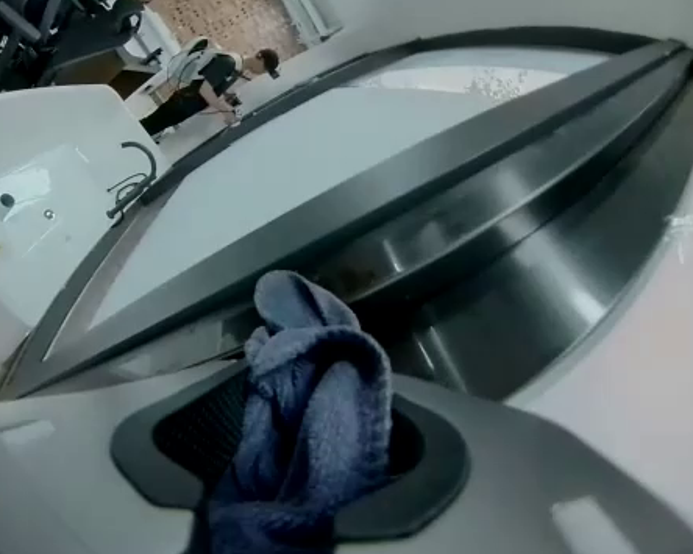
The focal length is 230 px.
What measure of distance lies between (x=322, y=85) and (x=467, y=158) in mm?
1710

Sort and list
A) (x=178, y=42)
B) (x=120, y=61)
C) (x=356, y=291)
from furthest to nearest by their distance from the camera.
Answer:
(x=178, y=42) → (x=120, y=61) → (x=356, y=291)

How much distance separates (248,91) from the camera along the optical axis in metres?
1.945

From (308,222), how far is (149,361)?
18.3 centimetres

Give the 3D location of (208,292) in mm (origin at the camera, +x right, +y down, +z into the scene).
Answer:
(-107, 14, 163)

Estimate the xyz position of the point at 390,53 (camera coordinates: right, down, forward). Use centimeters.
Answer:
(42.2, -159.6, 131.8)

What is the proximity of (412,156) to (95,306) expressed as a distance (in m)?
0.902

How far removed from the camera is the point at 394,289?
0.137 metres

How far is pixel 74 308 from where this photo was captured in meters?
0.576

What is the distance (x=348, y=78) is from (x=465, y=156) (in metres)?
1.742

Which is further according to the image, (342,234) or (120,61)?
(120,61)

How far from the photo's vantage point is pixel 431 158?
0.575 feet

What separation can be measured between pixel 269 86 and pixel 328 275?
2.842 metres

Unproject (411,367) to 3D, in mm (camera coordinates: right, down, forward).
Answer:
(37, 51, 132)

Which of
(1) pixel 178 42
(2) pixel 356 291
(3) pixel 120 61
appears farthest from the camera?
(1) pixel 178 42

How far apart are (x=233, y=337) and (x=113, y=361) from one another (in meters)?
0.170

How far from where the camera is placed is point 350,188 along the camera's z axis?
0.187 m

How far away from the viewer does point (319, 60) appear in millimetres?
1949

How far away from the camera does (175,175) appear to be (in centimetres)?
129.3

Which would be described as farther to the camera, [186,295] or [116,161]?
[116,161]

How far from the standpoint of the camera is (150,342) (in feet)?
0.546

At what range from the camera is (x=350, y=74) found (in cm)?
132.6

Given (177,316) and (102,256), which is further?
(102,256)
